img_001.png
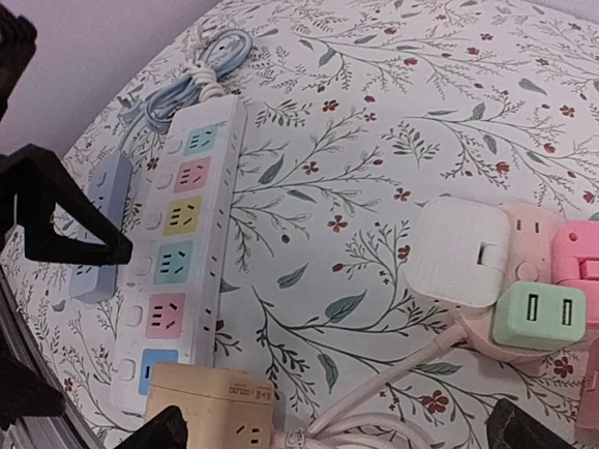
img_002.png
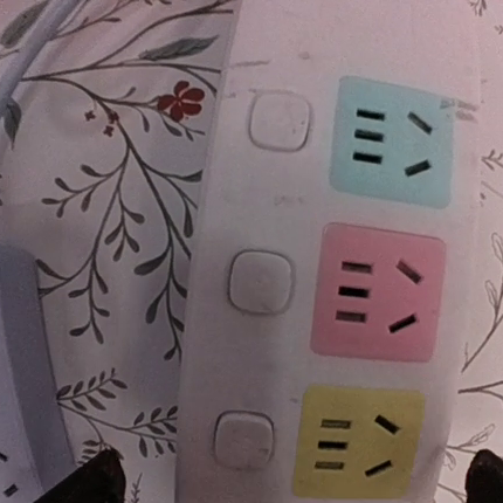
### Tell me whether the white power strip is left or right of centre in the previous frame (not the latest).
left

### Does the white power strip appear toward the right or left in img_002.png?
right

